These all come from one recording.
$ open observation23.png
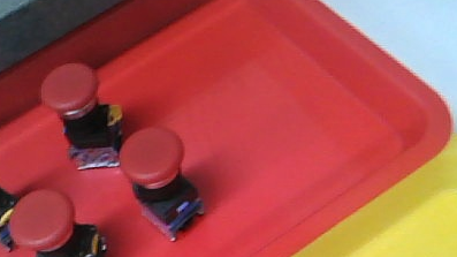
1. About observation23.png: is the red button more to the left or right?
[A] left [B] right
A
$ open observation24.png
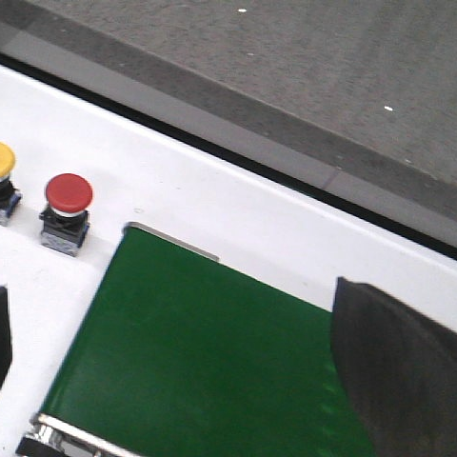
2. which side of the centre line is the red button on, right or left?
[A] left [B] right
A
